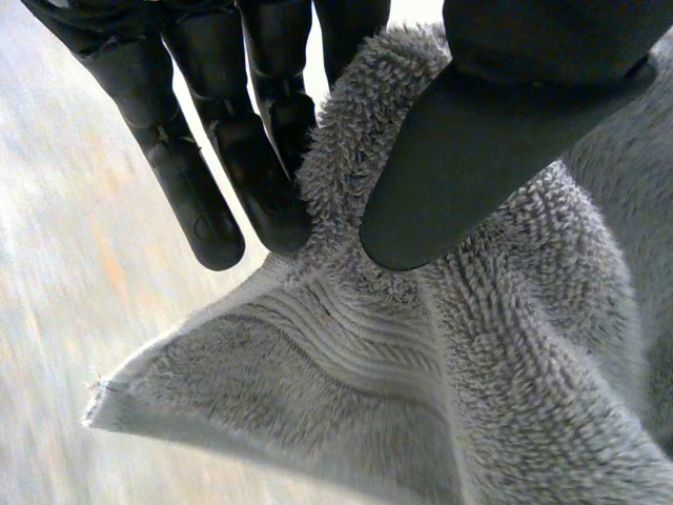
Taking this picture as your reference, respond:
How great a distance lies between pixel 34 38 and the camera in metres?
0.681

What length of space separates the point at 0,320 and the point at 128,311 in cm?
16.8

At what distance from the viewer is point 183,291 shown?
58.7 centimetres

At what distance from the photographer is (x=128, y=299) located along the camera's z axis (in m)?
0.578

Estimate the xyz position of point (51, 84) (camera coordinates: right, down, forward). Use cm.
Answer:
(-46.2, -27.7, 66.0)

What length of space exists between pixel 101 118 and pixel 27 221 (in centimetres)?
19.3

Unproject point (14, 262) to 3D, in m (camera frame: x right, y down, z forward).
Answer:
(-0.458, 0.009, 0.579)

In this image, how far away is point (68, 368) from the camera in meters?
0.545

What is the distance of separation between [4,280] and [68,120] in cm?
26.2

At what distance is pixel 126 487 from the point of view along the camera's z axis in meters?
0.512

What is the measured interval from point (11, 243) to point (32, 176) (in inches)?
4.21

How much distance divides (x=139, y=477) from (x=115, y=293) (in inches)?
9.60

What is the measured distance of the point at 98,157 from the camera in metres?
0.633

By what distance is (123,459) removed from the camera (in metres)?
0.521

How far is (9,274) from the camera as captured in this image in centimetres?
57.4

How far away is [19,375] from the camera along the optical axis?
0.538 m

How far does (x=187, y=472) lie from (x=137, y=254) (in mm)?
306

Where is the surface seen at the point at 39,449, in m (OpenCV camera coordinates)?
(-0.375, 0.244, 0.515)
